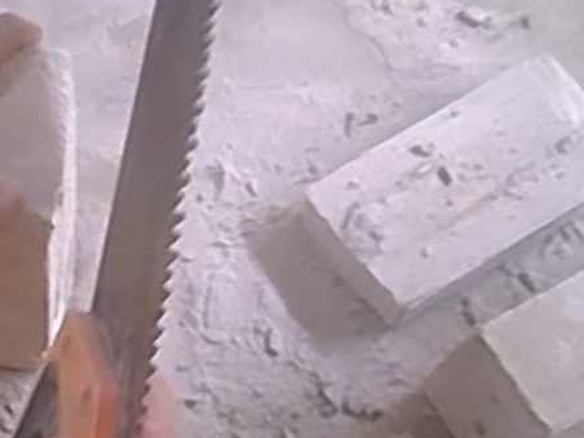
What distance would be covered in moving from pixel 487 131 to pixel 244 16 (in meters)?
0.194

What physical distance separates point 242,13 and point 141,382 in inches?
18.00

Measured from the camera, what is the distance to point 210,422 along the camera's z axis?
608 millimetres

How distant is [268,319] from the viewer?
649mm

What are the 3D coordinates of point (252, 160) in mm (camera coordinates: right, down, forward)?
(-29, -39, 707)

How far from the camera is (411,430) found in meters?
0.629

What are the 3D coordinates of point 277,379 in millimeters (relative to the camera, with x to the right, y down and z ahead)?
(-10, 98, 629)

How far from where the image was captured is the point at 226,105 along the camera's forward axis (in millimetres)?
727

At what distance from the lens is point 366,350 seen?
2.130 ft

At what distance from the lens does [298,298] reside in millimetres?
660

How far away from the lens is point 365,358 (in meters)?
0.647

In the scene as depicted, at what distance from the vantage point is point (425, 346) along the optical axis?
659 millimetres

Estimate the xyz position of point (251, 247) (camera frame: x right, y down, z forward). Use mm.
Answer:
(-28, 19, 672)

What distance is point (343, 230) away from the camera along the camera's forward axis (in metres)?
0.649
